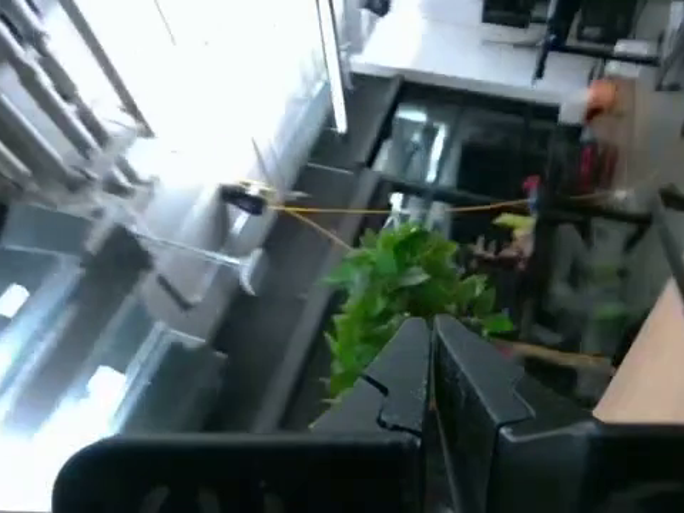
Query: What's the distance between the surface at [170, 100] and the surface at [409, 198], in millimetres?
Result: Somewhere around 2456 millimetres.
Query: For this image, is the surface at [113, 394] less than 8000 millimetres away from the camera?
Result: Yep
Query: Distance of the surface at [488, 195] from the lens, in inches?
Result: Its depth is about 188.8 inches.
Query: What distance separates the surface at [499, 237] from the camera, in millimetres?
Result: That's 3389 millimetres.
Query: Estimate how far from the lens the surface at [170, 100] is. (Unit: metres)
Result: Depth: 3.598 metres.
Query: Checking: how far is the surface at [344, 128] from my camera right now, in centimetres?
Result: The camera is 549.9 centimetres from the surface at [344, 128].
